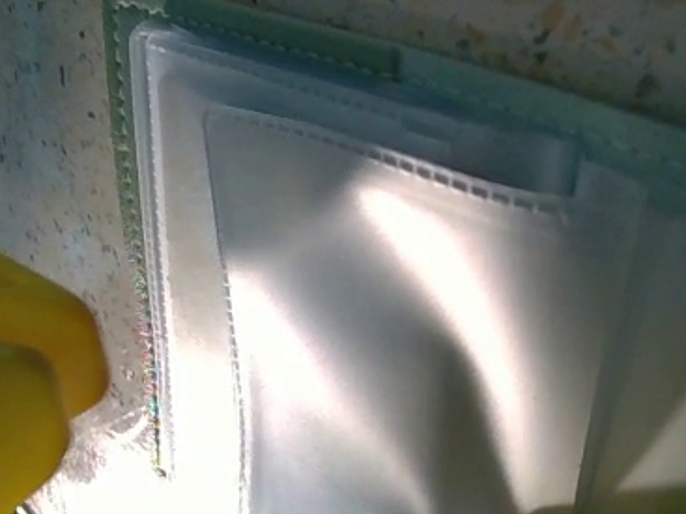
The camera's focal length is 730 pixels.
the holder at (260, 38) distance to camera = 11 centimeters
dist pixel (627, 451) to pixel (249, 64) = 7 centimeters
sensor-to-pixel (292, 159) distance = 10 centimeters
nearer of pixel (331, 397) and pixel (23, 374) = Pixel (23, 374)
